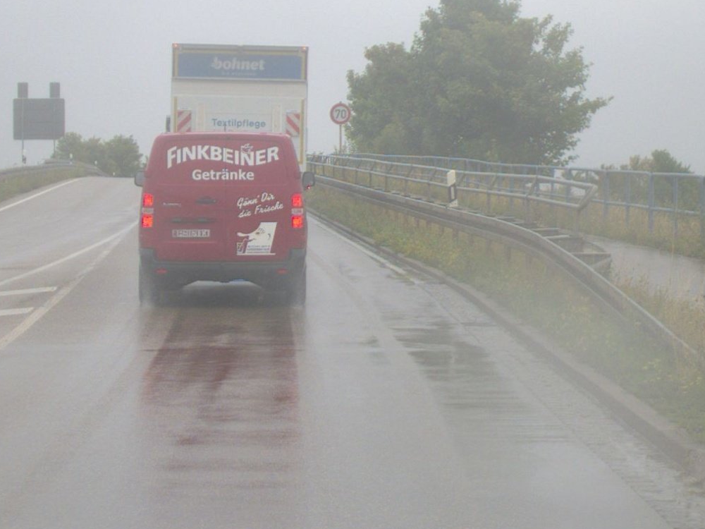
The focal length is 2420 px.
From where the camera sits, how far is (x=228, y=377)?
84.1 feet

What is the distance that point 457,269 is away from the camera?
3383 centimetres

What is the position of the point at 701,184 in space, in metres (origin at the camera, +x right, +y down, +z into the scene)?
(5.51, -1.26, 38.23)

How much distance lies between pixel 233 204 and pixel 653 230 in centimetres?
1750

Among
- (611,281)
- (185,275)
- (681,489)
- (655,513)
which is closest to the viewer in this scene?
(655,513)

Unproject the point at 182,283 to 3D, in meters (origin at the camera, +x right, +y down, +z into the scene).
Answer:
(-1.80, 0.19, 25.58)

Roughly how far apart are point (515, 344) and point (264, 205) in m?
4.07

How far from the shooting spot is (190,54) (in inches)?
1745

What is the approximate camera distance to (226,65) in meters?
44.4

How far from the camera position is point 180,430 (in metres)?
25.7

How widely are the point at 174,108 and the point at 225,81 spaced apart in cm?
109

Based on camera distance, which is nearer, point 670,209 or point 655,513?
point 655,513

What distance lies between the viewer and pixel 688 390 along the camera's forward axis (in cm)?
1552

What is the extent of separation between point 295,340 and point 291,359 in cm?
21

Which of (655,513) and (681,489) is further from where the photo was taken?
(681,489)

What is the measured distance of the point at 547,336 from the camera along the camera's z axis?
22.1 m

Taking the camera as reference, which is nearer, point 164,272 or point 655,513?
point 655,513

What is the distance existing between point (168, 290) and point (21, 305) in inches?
82.5

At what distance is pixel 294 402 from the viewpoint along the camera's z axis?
25.7 metres

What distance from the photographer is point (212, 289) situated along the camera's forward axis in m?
26.0

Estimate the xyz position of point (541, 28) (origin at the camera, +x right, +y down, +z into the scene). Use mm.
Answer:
(5857, -7240, 74648)

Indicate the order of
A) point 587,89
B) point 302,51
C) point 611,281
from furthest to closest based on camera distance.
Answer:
point 587,89 → point 302,51 → point 611,281

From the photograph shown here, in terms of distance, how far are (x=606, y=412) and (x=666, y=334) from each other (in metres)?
3.32
